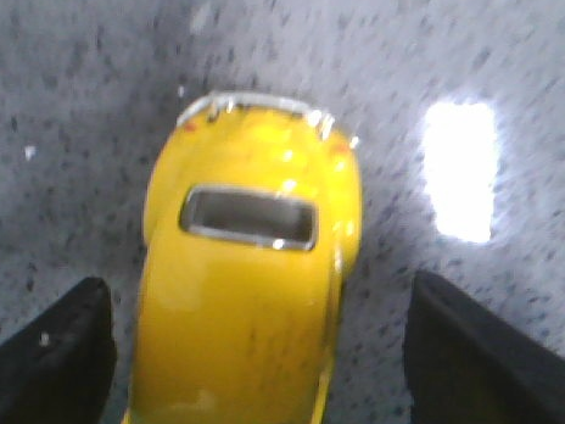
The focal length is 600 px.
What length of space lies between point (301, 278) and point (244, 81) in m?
0.053

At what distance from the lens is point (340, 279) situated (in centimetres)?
11.7

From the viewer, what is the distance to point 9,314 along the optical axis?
0.146 meters

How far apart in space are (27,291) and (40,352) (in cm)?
6.8

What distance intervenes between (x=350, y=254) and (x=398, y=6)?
0.057 m

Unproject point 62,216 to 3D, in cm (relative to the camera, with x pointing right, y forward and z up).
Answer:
(-5.2, 14.1, -0.1)

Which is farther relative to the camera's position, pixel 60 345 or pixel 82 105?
pixel 82 105

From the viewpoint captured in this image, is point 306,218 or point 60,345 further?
point 306,218

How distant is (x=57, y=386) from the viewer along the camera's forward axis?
0.286 feet

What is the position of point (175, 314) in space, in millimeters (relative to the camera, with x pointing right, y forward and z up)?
(-18, 104, -18)

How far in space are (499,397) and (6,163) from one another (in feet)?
0.381

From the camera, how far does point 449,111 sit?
0.136 meters

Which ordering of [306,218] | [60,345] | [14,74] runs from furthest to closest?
[14,74] > [306,218] > [60,345]

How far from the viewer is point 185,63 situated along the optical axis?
13.5cm

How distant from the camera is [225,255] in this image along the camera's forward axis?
10.4 cm

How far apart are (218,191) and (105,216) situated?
0.045 m

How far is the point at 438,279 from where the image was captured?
0.115 meters

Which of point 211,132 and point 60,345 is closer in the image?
point 60,345

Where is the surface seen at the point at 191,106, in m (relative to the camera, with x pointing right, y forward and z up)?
(-0.020, 0.132, 0.023)

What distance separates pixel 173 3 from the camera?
133 mm

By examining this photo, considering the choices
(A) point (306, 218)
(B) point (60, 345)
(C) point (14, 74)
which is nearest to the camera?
(B) point (60, 345)

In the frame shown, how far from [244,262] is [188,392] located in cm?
2.4

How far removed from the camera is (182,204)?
0.361 feet
